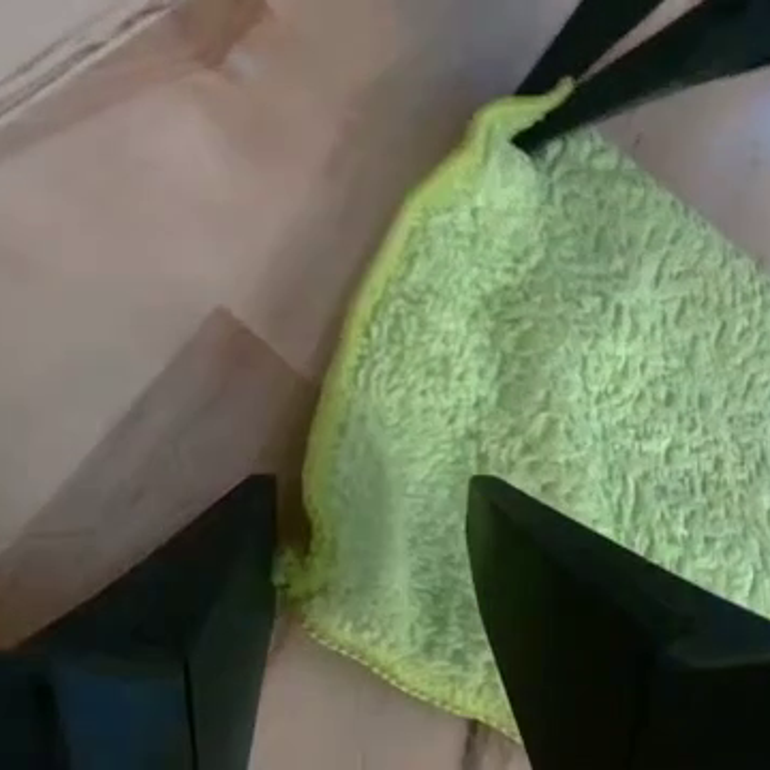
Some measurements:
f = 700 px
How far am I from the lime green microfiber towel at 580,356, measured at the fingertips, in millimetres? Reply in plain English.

Distance from the claw tips to the lime green microfiber towel at 580,356 is estimated at 68 millimetres.

